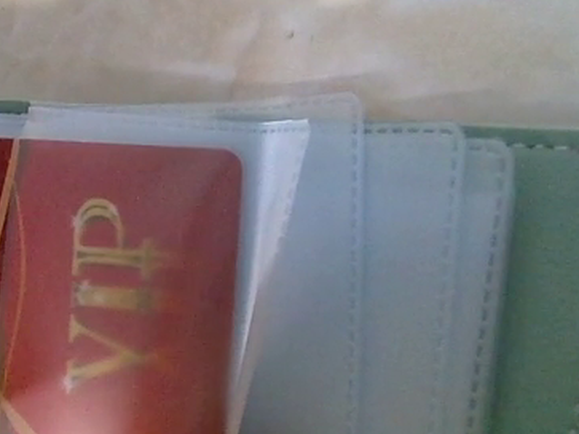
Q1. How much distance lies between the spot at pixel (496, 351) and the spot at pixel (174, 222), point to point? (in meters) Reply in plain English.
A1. About 0.045 meters.

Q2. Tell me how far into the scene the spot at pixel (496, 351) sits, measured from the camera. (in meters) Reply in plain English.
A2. That's 0.079 meters.

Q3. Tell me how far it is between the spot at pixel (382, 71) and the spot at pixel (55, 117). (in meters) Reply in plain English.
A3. 0.050 meters

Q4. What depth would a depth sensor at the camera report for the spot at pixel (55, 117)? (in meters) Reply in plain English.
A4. The spot at pixel (55, 117) sits about 0.095 meters away.

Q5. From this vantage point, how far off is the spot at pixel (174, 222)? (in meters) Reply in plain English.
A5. Approximately 0.087 meters.

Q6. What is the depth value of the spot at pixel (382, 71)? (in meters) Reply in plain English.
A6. It's about 0.090 meters away.

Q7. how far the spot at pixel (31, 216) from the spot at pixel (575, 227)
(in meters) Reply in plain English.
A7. Best guess: 0.073 meters.

